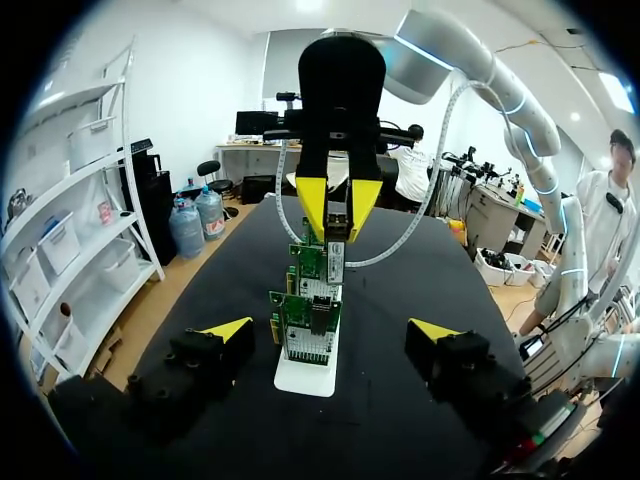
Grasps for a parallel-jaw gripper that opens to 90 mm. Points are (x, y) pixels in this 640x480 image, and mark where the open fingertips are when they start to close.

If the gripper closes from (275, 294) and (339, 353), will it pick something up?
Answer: No

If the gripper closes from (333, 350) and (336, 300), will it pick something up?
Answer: Yes

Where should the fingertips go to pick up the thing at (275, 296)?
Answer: [[260, 309], [350, 326]]

